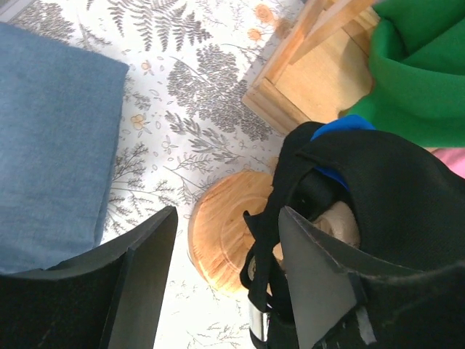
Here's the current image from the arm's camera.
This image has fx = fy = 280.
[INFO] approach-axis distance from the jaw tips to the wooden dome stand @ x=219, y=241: 7.0 cm
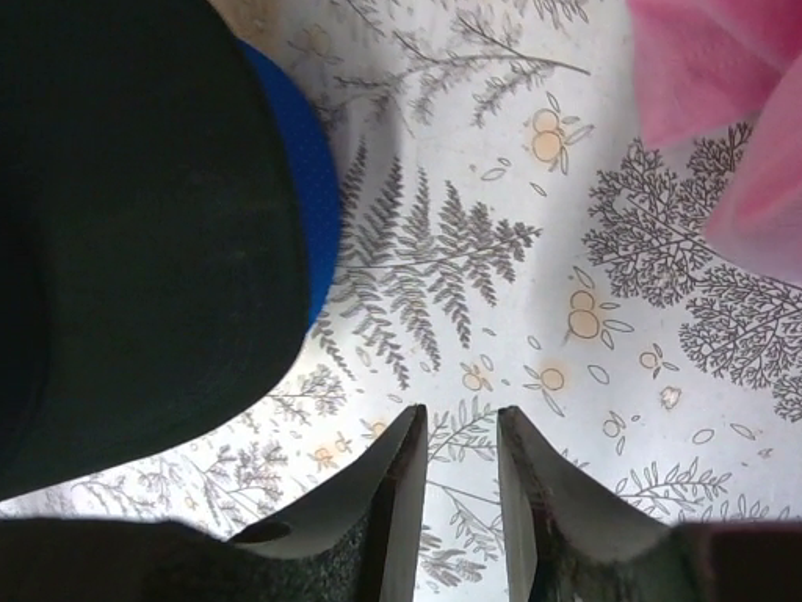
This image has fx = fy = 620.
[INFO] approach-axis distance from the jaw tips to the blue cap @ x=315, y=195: 11.2 cm
